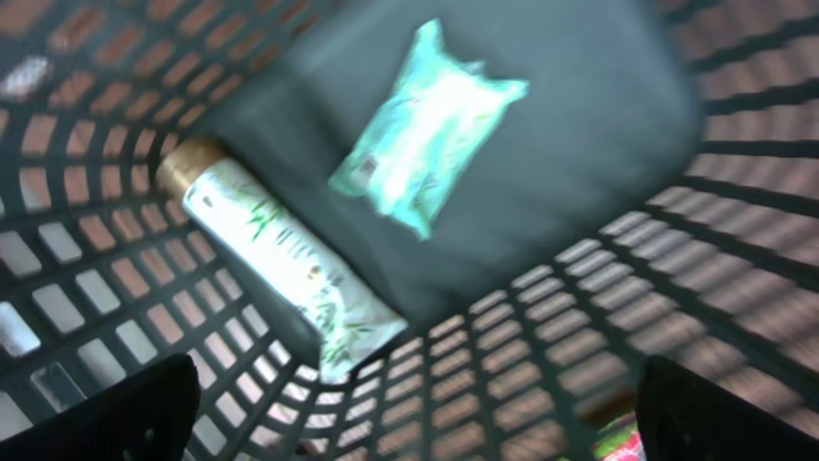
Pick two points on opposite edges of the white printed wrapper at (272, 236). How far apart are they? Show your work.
Real span ≈ 17.8 cm
Endpoints: (215, 164), (368, 355)
Span in the image = √((368 − 215)² + (355 − 164)²) = 245 px
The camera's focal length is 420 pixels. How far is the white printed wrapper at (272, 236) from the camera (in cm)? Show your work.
Depth = focal length × real span / span in the image = 420 × 17.8 / 245 = 30.5 cm
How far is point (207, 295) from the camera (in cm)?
30.0
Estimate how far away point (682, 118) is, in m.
0.28
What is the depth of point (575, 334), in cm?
21.9
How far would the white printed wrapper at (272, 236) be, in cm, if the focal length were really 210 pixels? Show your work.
Depth = focal length × real span / span in the image = 210 × 17.8 / 245 = 15.3 cm
